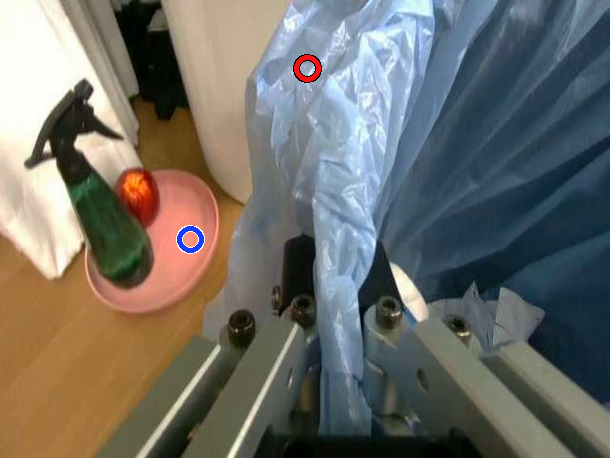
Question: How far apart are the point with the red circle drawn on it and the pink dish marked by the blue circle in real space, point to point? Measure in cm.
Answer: 44.5

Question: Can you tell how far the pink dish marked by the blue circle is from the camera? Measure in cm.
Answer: 52.1

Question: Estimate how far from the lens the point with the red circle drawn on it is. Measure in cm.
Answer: 12.4

